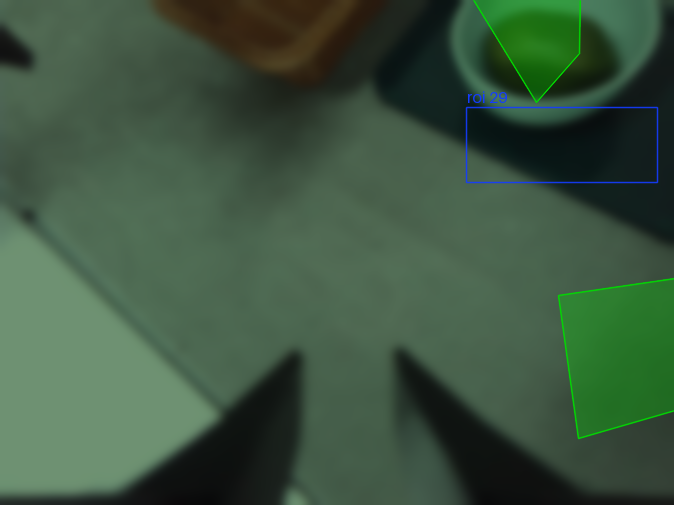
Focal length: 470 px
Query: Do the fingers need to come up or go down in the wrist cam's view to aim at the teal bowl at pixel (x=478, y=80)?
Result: Up
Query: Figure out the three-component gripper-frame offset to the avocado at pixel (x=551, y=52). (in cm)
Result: 12.9 centimeters right / 8.0 centimeters up / 22.1 centimeters forward
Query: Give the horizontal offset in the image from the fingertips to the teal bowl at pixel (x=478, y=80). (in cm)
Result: 8.4 centimeters right
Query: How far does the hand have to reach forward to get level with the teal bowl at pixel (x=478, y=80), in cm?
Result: 21.6 centimeters
